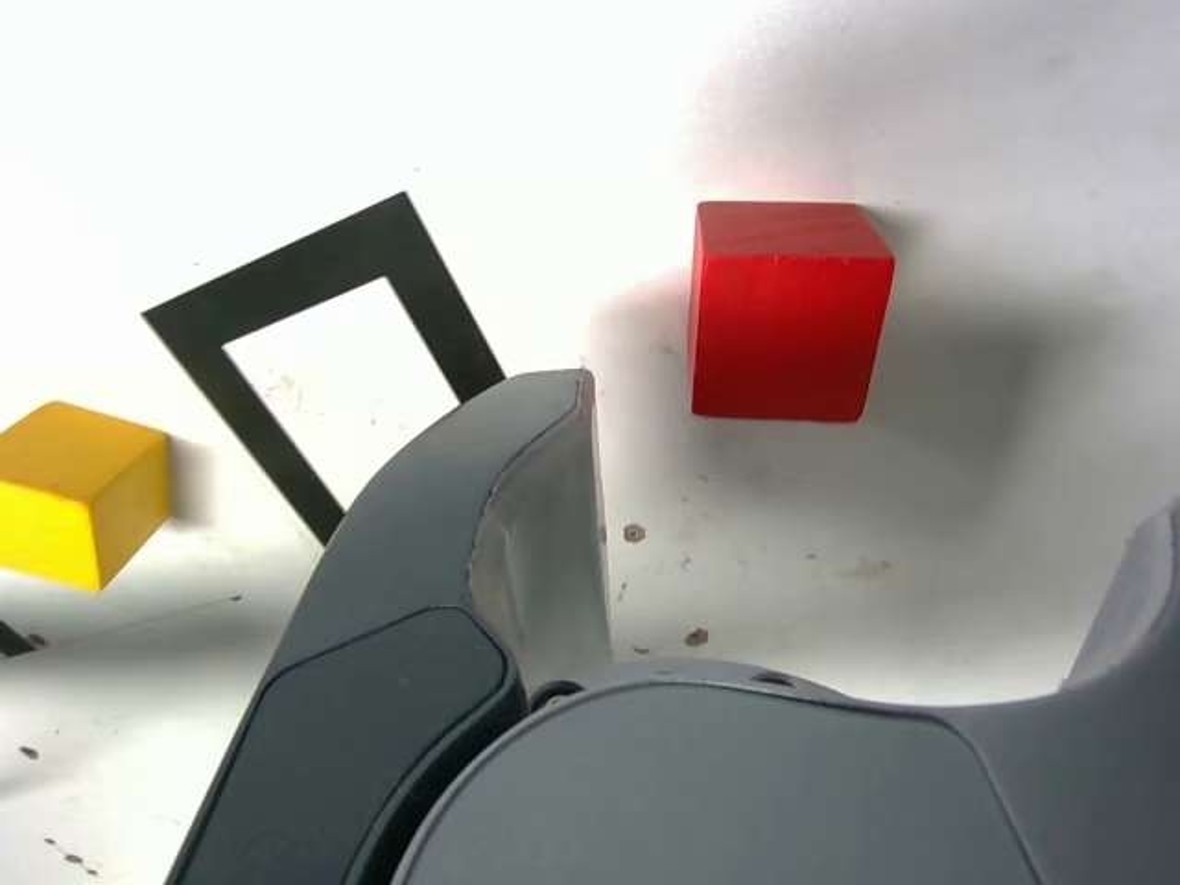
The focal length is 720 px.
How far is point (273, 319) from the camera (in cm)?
21.6
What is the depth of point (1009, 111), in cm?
16.6
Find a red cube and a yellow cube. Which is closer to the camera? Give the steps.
Red cube: pixel (788, 308), depth ≈ 15.5 cm
Yellow cube: pixel (78, 491), depth ≈ 21.3 cm
Depths: 15.5 < 21.3
Closer to the camera: red cube
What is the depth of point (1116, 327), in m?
0.191
